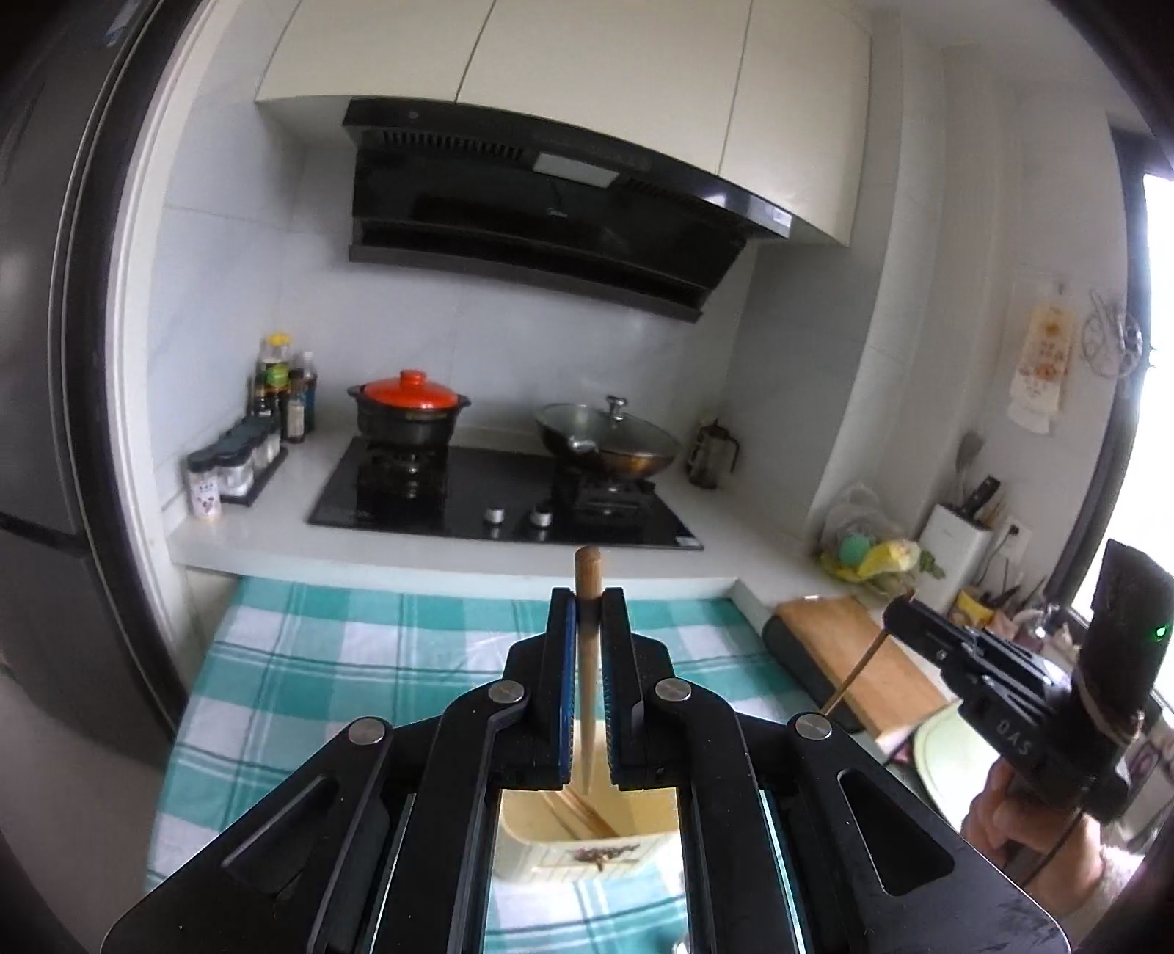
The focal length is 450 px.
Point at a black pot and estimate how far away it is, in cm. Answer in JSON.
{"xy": [413, 428], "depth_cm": 79.7}
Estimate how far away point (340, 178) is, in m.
0.801
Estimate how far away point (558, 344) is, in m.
1.141
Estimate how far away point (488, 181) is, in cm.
76.1
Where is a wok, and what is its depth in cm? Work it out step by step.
Location: (609, 442)
Edge pixels: (535, 419), (678, 451)
Size in pixels = √((678 - 535)² + (451 - 419)²) = 147 px
Actual size ≈ 30.1 cm
Depth = focal length · actual size / size in pixels = 450 · 30.1 / 147 = 92.1 cm
